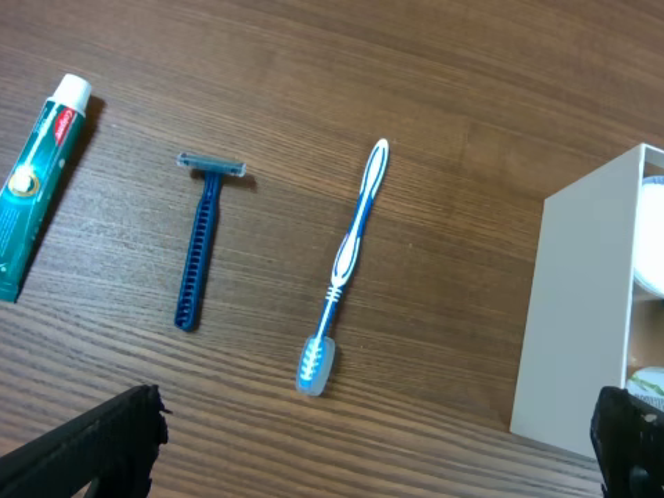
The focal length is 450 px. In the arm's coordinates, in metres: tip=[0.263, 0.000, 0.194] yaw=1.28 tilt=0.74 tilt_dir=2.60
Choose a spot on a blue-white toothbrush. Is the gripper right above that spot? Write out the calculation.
Blue-white toothbrush: pixel (316, 361)
Going straight down, the gripper lands at: (310, 381)
Offset right in the image ≈ 0.003 m
Offset up in the image ≈ 0.011 m
Image right, in the arm's axes = (cos(yaw), sin(yaw)) = (cos(1.28), sin(1.28)) = (0.287, 0.958)
Image up, in the arm's axes = (-sin(yaw), cos(yaw)) = (-0.958, 0.287)
Move = offset right × image right + offset up × image up = 0.003 × (0.287, 0.958) + 0.011 × (-0.958, 0.287) = (-0.010, 0.006) m
Goal = tip + move = (0.263, 0.000) + (-0.010, 0.006) = (0.253, 0.006) m
Length of the move = √((-0.010)² + 0.006²) = 0.012 m
Lined up (within 0.02 m)? 0.012 < 0.02, so yes
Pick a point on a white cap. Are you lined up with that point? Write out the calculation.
White cap: pixel (72, 90)
Going straight down, the gripper lands at: (310, 381)
Offset right in the image ≈ -0.158 m
Offset up in the image ≈ 0.175 m
Image right, in the arm's axes = (cos(yaw), sin(yaw)) = (cos(1.28), sin(1.28)) = (0.287, 0.958)
Image up, in the arm's axes = (-sin(yaw), cos(yaw)) = (-0.958, 0.287)
Move = offset right × image right + offset up × image up = -0.158 × (0.287, 0.958) + 0.175 × (-0.958, 0.287) = (-0.213, -0.101) m
Goal = tip + move = (0.263, 0.000) + (-0.213, -0.101) = (0.050, -0.101) m
Length of the move = √((-0.213)² + (-0.101)²) = 0.236 m
Lined up (within 0.02 m)? 0.236 ≥ 0.02, so no
